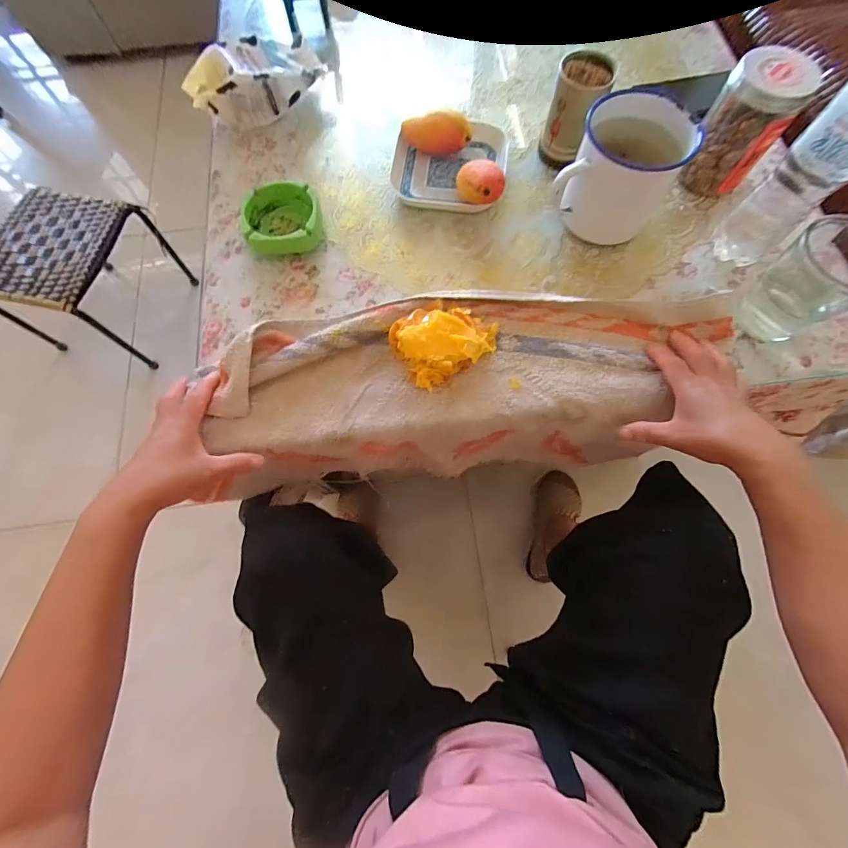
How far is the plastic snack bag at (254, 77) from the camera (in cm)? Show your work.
Edge pixels: (187, 72), (326, 72)
True size ≈ 19.3 cm
Size in the image = 326 − 187 = 139 px
Focal length ≈ 400 px
Depth = focal length × true size ÷ size in the image = 400 × 19.3 ÷ 139 = 55.5 cm
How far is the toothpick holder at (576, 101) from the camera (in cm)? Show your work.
Edge pixels: (592, 50), (560, 169)
True size ≈ 15.7 cm
Size in the image = √((592 − 560)² + (169 − 50)²) = 123 px
Depth = focal length × true size ÷ size in the image = 400 × 15.7 ÷ 123 = 51.1 cm
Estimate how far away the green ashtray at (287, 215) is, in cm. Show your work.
Edge pixels: (240, 219), (322, 219)
True size ≈ 10.3 cm
Size in the image = 322 − 240 = 82 px
Depth = focal length × true size ÷ size in the image = 400 × 10.3 ÷ 82 = 50.2 cm
